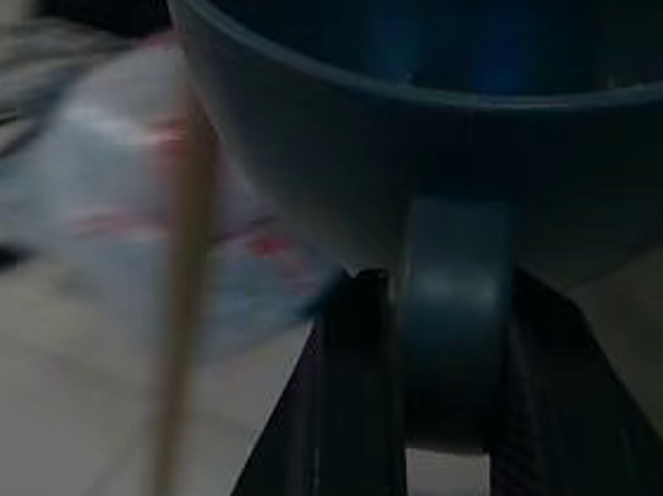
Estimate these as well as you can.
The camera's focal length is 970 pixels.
Tell me the distance from the camera to the dark blue bowl at pixel <502, 29>. Measure in cm.
=> 18.2 cm
Relative to the camera, is point <300, 74> farther off than point <350, 466>? Return a boolean.
=> true
What's the distance to point <412, 300> from the camera position (cm)?
=> 9.4 cm
How far off is point <412, 345> from whoever took this picture (cm)?
=> 9.3 cm
Find the distance between point <545, 51> and the camera. Measure in cm.
=> 18.0 cm
Depth estimate for point <628, 233>, please. Measure in cm.
=> 11.8 cm
Can you estimate how far point <431, 407> is from the dark blue bowl at pixel <502, 29> (cm)?
=> 10.7 cm
